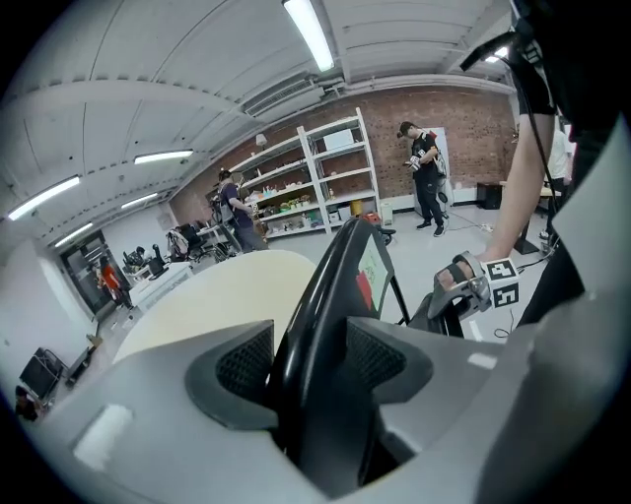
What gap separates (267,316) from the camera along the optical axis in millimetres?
370

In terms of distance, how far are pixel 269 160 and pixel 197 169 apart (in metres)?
2.985

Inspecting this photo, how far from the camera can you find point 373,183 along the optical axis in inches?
92.34

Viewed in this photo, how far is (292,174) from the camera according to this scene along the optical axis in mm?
3182

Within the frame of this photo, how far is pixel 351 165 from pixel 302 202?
4.323 ft

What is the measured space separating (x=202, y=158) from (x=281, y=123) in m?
2.804

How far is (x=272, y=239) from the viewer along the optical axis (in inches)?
143.23

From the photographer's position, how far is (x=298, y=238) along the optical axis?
125.20 inches

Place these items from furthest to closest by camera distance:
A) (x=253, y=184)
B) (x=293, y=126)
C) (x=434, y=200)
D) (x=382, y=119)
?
(x=253, y=184)
(x=293, y=126)
(x=382, y=119)
(x=434, y=200)

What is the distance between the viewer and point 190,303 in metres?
0.516

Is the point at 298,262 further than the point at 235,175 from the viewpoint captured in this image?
No

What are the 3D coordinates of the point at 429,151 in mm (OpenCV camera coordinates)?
(1492, -1248, 1366)

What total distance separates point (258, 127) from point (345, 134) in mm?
2233

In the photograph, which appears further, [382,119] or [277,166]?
[277,166]

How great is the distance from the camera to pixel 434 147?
1.307 meters

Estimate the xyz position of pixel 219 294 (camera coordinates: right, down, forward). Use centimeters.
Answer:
(-36.8, 18.2, 52.9)

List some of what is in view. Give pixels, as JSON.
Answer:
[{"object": "backrest", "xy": [340, 265]}]

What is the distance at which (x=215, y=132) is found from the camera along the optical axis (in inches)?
103.54
